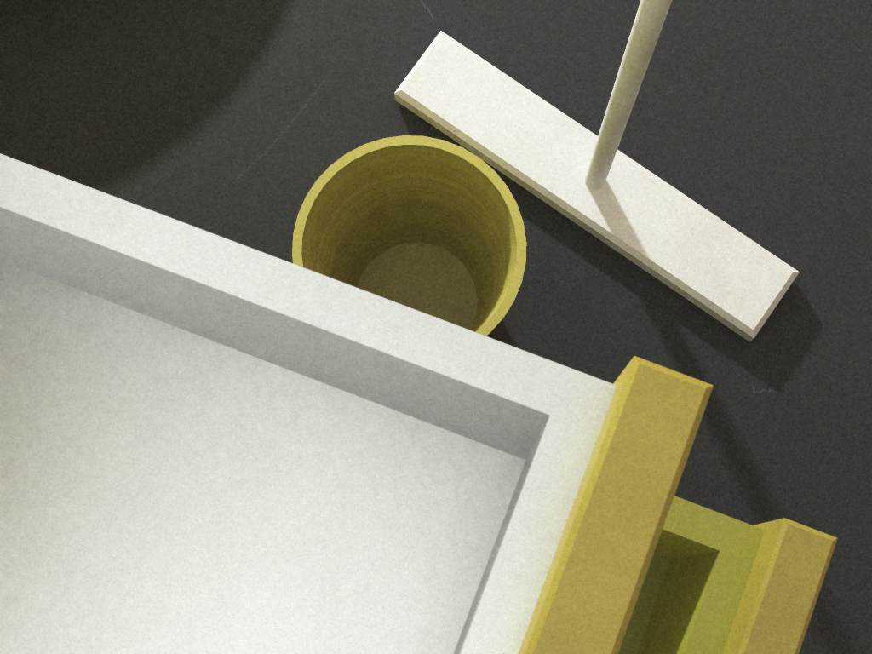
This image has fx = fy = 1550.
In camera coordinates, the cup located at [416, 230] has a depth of 56 centimetres.
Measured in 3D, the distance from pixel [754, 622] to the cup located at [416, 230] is 26 centimetres.
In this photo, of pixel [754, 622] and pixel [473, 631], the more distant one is pixel [754, 622].
